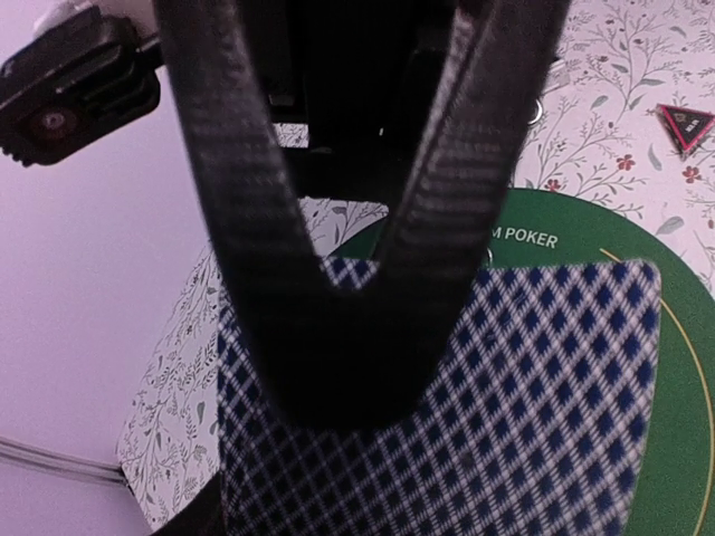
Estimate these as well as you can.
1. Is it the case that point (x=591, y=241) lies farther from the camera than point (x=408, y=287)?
Yes
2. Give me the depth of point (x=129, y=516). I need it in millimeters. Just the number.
466
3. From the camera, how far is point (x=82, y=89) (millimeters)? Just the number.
84
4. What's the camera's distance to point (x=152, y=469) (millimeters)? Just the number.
459
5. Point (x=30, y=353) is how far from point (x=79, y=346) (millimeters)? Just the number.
87
